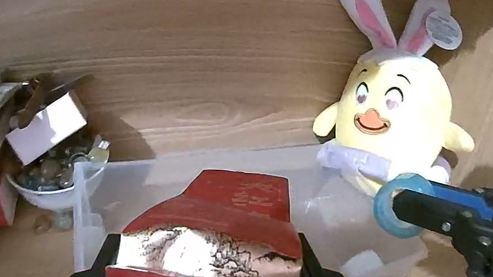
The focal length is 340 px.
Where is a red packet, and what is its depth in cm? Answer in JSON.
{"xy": [217, 253], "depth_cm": 8.8}
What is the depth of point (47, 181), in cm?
28.2
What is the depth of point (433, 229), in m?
0.151
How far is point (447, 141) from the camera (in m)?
0.311
